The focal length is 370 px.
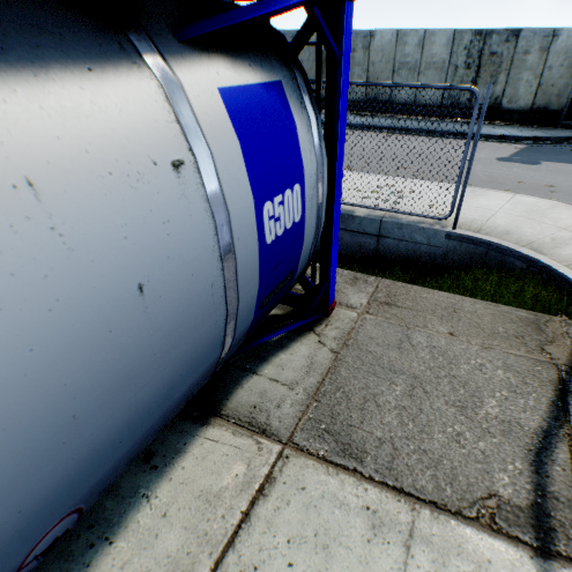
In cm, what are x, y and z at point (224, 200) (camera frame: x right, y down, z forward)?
(-33, -47, 210)

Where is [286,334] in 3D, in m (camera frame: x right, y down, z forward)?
(0.01, 0.54, 4.04)

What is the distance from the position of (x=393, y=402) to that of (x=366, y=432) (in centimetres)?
42

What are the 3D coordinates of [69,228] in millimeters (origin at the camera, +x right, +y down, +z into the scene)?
(-764, -202, 1373)

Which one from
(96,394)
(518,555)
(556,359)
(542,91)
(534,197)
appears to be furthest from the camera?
(542,91)

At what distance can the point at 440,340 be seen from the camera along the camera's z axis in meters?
3.89

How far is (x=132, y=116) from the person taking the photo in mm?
1631

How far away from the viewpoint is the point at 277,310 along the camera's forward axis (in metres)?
4.43

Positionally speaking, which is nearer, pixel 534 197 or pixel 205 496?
pixel 205 496

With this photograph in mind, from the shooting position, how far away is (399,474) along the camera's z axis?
2.62m

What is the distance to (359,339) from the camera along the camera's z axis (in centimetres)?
394

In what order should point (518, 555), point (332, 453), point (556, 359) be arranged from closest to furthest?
point (518, 555) < point (332, 453) < point (556, 359)

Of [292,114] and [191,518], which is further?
[292,114]

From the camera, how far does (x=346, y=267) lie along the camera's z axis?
6.69 meters

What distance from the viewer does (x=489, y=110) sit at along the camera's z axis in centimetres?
1629

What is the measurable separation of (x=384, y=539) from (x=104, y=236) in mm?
2369

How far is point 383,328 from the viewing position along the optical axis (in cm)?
408

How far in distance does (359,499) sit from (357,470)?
213 mm

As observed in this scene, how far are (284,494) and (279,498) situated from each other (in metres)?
0.05

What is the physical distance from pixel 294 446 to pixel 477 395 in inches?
68.4

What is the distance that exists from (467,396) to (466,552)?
1341mm

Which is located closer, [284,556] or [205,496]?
[284,556]

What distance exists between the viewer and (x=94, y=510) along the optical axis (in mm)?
2500
